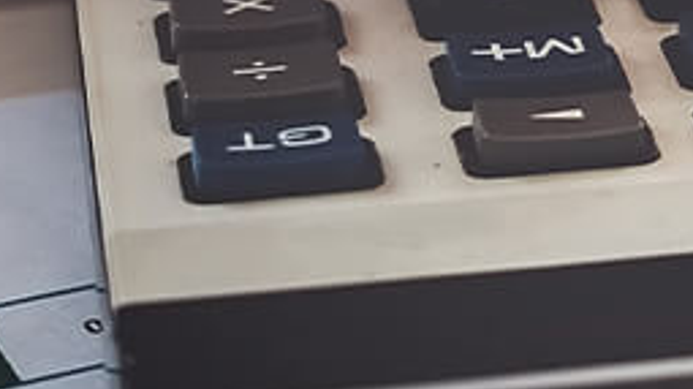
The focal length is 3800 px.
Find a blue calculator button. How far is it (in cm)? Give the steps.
Pixel: (278, 159)
Endpoints: (180, 164), (376, 153)
Size in the image = √((376 - 180)² + (164 - 153)²) = 196 px
True size ≈ 1.9 cm
Depth = focal length × true size / size in the image = 3800 × 1.9 / 196 = 36.8 cm
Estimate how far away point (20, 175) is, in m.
0.40
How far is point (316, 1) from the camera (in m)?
0.39
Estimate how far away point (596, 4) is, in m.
0.40
